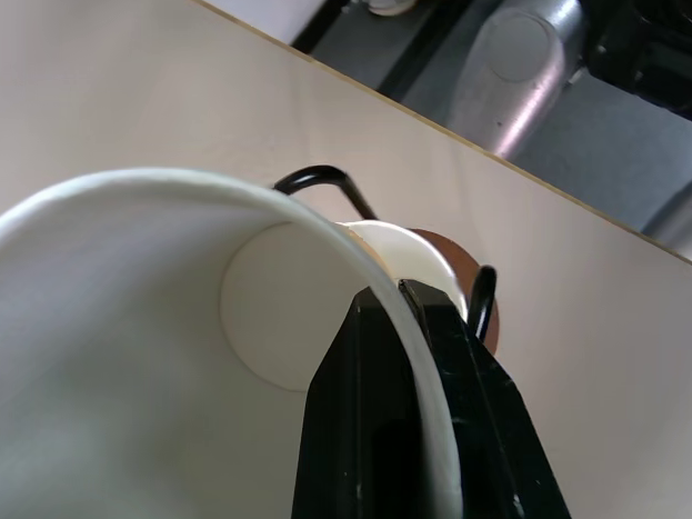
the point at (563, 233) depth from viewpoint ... 241 mm
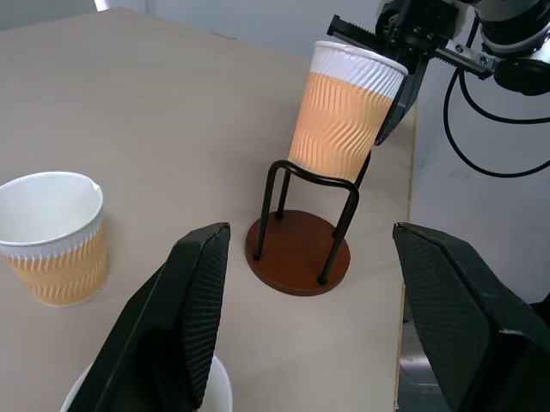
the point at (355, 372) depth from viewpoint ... 261 mm
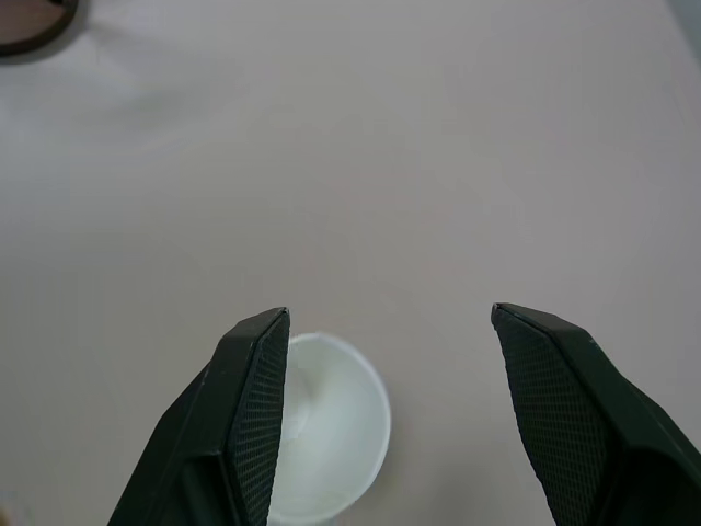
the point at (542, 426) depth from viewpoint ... 78 mm
